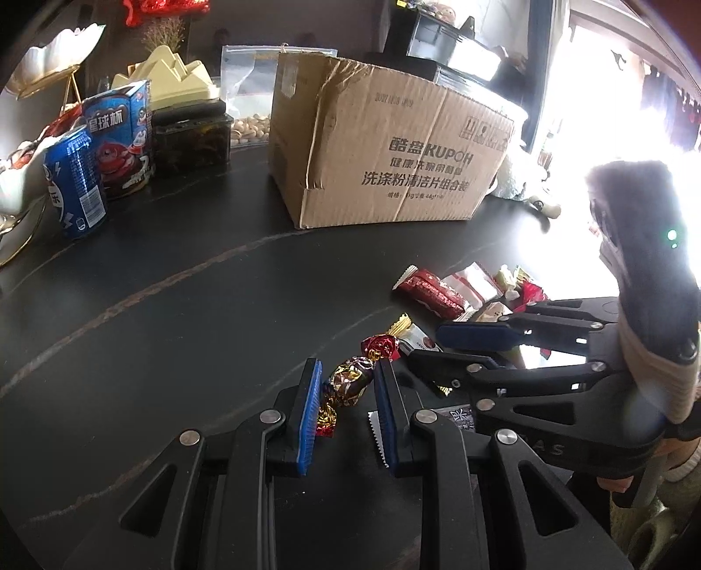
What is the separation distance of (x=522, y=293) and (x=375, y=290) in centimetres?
15.7

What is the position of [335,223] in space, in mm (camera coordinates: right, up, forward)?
(-10, 68, 239)

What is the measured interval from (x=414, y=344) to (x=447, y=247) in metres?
0.144

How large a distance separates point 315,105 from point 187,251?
0.150 meters

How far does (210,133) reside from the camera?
26.0 cm

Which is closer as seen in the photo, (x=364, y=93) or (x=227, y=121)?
(x=364, y=93)

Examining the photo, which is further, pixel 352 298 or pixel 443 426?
pixel 352 298

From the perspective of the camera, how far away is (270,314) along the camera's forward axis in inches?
6.76

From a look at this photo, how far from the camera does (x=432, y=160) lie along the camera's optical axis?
216mm

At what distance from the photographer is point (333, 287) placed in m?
0.198

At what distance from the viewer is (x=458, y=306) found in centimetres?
18.6

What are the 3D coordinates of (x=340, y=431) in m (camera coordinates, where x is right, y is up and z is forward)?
(-0.004, -0.071, 0.132)

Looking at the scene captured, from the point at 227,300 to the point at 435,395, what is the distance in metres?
0.150

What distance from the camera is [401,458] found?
6.4cm

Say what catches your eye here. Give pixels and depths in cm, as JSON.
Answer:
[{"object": "foil-twisted candy", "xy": [346, 381], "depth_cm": 11.2}, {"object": "cardboard box", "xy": [377, 145], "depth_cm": 18.5}]

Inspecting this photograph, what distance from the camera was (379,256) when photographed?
0.762ft

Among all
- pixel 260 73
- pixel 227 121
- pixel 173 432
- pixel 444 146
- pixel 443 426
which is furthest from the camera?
pixel 260 73

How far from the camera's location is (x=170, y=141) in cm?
23.3
